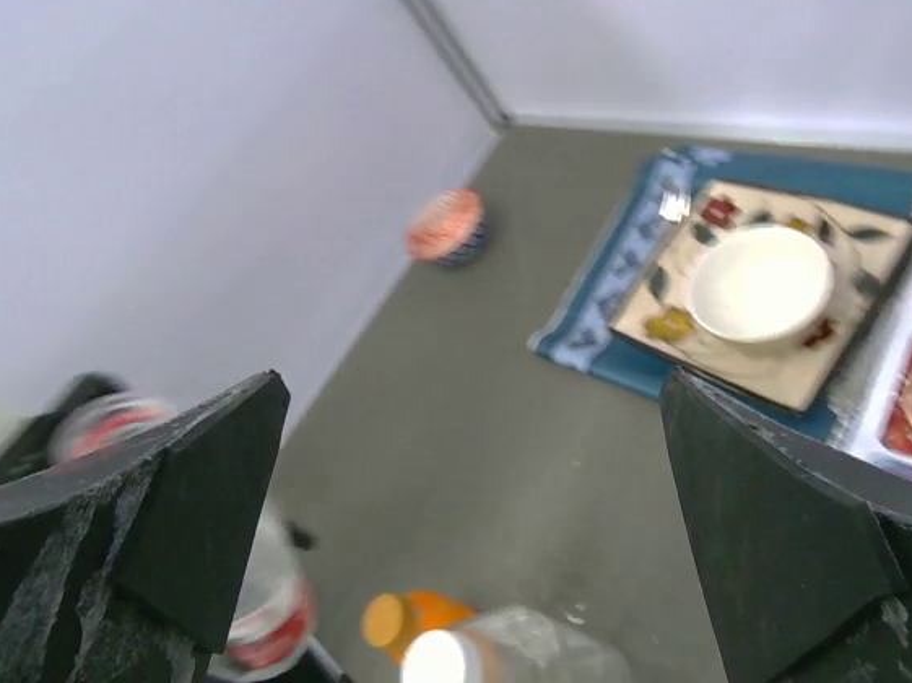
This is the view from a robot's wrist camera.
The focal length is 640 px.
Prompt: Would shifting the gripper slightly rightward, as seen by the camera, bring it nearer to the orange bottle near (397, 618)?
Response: no

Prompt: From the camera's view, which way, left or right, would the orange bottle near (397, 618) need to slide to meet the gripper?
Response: right

